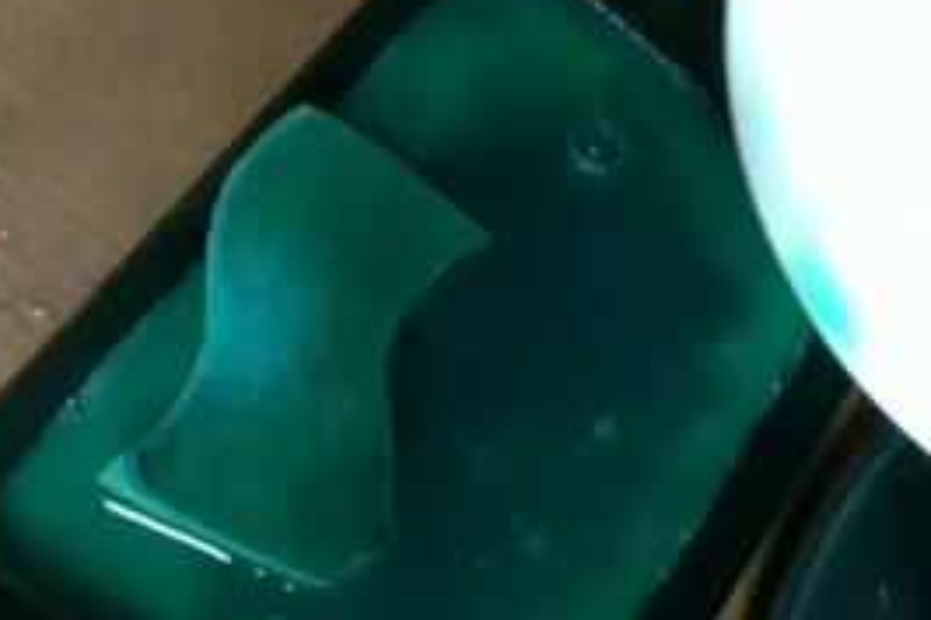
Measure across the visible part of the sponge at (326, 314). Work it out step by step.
Actual size ~ 11.5 cm
Opposite edges: (226, 552), (393, 159)
Apparent size = sqrt((393 - 226)**2 + (552 - 159)**2) = 427 px
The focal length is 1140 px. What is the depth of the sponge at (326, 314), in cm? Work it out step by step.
Distance = focal length * actual size / apparent size = 1140 * 11.5 / 427 = 30.7 cm
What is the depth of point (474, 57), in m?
0.371
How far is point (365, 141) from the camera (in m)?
0.318
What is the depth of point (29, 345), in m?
0.308
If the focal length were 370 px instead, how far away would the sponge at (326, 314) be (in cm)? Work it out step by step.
Distance = focal length * actual size / apparent size = 370 * 11.5 / 427 = 10.0 cm
